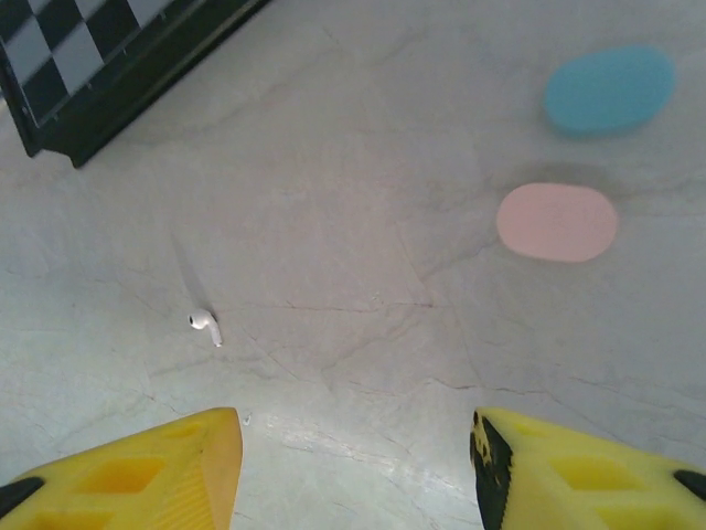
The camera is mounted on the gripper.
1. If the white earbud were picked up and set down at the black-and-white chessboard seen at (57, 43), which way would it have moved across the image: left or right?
left
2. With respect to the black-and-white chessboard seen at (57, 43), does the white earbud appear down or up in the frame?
down
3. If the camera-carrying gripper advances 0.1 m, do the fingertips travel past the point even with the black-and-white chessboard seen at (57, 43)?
nope
